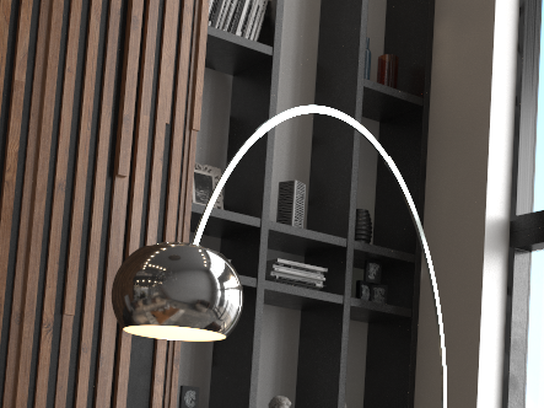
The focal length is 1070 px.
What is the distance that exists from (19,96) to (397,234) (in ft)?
7.41

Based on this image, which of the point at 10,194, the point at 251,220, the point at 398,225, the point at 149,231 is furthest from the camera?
the point at 398,225

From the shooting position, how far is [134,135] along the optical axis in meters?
4.48

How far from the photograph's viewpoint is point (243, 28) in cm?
517

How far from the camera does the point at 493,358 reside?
16.7ft

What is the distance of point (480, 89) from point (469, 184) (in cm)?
47

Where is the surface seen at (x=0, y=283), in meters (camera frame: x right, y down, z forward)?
(-1.02, 0.29, 3.99)

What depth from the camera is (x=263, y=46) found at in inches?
203

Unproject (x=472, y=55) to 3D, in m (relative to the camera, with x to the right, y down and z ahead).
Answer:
(0.98, -0.71, 5.55)

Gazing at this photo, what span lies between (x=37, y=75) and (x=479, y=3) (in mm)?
2395

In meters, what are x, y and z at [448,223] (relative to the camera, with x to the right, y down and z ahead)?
(0.87, 0.10, 5.41)

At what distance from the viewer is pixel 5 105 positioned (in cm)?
416

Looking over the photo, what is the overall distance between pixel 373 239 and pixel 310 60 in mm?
981

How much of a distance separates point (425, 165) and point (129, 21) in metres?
1.84

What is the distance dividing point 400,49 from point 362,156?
1.98 feet

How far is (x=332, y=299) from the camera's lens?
514 cm

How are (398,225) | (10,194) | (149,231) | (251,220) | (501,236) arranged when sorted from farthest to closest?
(398,225), (501,236), (251,220), (149,231), (10,194)

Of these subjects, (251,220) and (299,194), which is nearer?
(251,220)

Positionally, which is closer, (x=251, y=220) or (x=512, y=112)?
(x=251, y=220)

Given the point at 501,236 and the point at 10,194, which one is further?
the point at 501,236

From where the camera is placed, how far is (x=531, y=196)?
5375 millimetres

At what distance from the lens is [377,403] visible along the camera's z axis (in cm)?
548

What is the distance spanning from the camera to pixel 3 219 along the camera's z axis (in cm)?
404
